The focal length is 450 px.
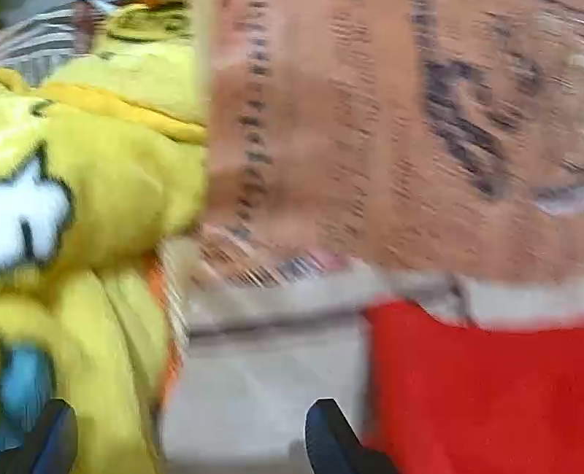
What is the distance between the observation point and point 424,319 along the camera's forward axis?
0.664 ft

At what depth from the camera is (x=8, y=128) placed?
0.568ft

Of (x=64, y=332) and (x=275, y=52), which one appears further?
(x=275, y=52)

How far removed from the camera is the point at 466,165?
0.690 ft

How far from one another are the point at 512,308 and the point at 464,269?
0.118 ft

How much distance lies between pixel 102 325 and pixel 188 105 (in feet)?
0.333

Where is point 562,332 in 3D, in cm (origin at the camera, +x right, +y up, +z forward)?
(14.6, -4.3, 20.2)

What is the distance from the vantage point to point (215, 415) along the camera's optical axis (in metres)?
0.177

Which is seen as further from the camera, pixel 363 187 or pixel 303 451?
pixel 363 187

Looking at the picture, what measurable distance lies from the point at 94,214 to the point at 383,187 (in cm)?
12.4

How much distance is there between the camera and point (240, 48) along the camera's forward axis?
183 millimetres

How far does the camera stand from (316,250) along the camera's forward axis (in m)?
0.206

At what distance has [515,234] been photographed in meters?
0.221

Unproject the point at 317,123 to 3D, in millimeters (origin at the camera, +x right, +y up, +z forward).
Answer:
(12, 48, 189)

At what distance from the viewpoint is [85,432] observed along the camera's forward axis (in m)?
0.107

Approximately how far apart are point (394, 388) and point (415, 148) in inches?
4.19

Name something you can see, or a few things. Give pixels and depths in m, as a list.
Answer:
- bedspread (260,394): 0.185 m
